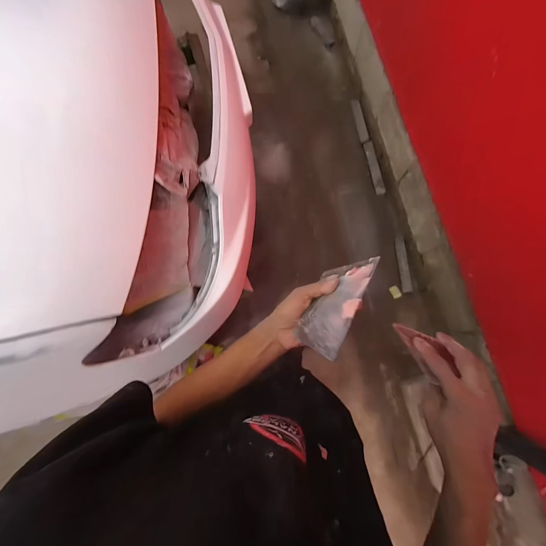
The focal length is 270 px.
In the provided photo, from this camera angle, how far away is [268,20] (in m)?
1.742

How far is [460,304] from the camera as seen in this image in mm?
1248

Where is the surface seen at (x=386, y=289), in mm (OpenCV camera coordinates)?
(651, 95, 1568)

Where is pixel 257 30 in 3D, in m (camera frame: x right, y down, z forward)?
(-0.097, -1.551, 1.739)

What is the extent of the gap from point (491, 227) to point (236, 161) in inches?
41.23

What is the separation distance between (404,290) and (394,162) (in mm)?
692

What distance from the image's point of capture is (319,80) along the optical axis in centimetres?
170.4

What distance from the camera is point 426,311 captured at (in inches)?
58.18

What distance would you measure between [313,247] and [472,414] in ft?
4.494

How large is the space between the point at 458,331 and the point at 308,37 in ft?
6.307

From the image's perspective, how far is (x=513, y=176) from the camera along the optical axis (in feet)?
3.144

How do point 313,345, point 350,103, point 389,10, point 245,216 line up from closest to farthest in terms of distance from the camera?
point 313,345 → point 245,216 → point 389,10 → point 350,103

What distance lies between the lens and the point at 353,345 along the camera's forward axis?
1545mm

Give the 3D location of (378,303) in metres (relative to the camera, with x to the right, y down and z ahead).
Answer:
(0.610, 0.176, 1.572)

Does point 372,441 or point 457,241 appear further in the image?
point 372,441

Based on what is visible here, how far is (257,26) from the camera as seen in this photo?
174.6cm

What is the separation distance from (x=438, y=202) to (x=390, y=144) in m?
0.450

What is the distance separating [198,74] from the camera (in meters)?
1.051

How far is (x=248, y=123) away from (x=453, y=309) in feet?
3.983

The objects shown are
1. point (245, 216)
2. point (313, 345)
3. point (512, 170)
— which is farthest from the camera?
point (512, 170)

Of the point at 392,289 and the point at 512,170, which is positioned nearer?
the point at 512,170

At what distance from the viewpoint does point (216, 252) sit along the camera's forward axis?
65.8cm

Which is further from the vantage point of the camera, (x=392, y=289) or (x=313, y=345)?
(x=392, y=289)
